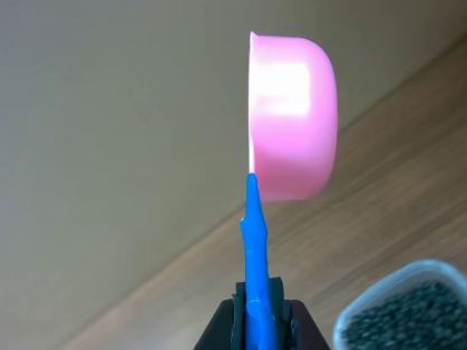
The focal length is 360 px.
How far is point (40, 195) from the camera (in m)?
0.505
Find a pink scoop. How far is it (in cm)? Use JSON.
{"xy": [292, 79], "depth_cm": 13.8}
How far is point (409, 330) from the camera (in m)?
0.400
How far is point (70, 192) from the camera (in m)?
0.521
